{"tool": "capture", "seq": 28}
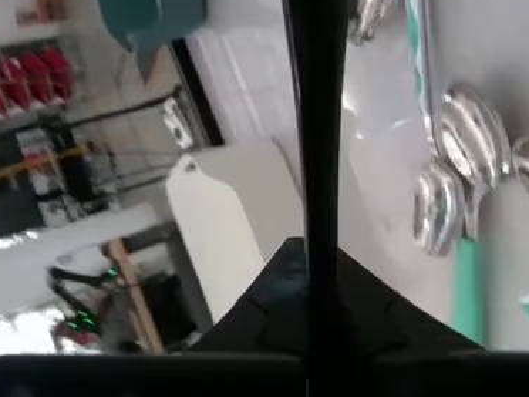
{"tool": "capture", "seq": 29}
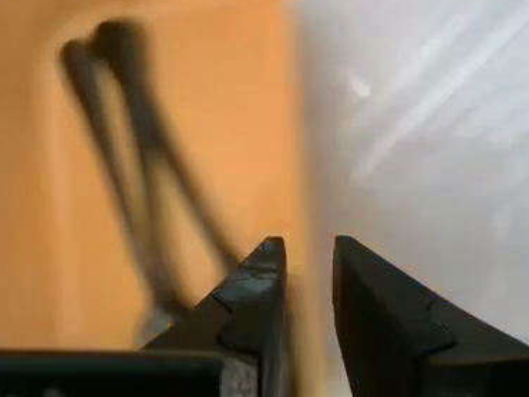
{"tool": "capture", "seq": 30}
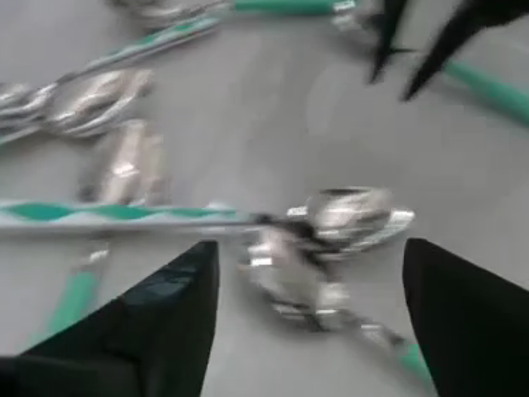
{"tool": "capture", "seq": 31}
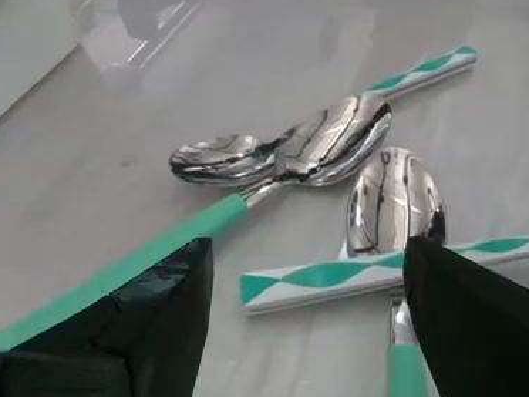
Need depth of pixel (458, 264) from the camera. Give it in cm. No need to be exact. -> 9 centimeters
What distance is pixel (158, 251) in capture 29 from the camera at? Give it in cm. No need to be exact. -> 20 centimeters
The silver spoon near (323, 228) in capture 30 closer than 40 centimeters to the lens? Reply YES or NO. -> YES
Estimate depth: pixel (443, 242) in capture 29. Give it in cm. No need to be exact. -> 17 centimeters
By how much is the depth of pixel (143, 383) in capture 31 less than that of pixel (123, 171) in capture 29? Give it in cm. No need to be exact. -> 14 centimeters
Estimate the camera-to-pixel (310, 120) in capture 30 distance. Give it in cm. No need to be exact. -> 29 centimeters
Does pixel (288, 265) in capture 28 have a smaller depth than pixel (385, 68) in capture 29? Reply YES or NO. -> YES
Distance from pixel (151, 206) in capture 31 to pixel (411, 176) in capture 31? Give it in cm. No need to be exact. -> 12 centimeters
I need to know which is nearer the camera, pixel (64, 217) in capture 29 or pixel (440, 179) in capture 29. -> pixel (440, 179) in capture 29
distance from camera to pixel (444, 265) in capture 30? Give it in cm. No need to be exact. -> 9 centimeters
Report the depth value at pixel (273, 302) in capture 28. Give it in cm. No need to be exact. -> 7 centimeters
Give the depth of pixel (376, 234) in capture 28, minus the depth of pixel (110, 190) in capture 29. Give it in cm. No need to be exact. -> 12 centimeters
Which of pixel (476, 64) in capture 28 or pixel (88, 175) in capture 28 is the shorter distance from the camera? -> pixel (476, 64) in capture 28
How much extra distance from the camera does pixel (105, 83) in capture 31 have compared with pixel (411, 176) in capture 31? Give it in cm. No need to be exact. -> 11 centimeters
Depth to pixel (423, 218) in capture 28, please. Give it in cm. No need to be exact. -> 25 centimeters
